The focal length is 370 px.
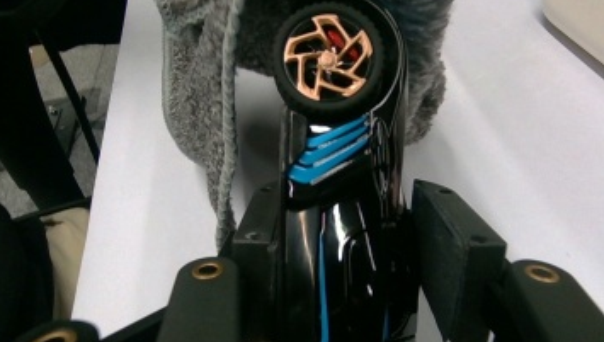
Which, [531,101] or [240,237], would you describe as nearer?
[240,237]

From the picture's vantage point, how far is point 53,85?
4.672 ft

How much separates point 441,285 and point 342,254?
22mm

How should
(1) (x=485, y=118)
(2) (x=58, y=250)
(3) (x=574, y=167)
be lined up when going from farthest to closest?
(2) (x=58, y=250) → (1) (x=485, y=118) → (3) (x=574, y=167)

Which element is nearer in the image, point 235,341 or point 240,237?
point 235,341

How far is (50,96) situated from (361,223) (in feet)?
5.361

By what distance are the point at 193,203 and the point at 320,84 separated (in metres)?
0.135

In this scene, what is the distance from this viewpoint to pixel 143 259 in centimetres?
17.6

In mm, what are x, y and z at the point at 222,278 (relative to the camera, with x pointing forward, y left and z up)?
(65, 14, -19)

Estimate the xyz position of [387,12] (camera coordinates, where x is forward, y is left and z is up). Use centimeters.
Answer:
(8.5, -1.9, 3.6)

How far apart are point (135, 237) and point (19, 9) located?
0.767 feet

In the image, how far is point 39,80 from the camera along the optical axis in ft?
4.777

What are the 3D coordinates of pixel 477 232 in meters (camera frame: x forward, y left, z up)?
(0.070, -0.034, -0.012)

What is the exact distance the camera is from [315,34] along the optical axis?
0.081 meters

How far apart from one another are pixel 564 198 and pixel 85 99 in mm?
1515

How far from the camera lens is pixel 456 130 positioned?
212mm

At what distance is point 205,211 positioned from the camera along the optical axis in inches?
7.50

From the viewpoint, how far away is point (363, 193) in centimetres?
7.7

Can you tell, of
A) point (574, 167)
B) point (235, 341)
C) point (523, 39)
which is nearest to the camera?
point (235, 341)

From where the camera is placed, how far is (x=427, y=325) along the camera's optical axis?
0.467ft

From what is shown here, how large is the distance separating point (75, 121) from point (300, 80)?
4.663ft

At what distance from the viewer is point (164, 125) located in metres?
0.235

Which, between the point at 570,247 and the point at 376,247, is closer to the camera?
the point at 376,247
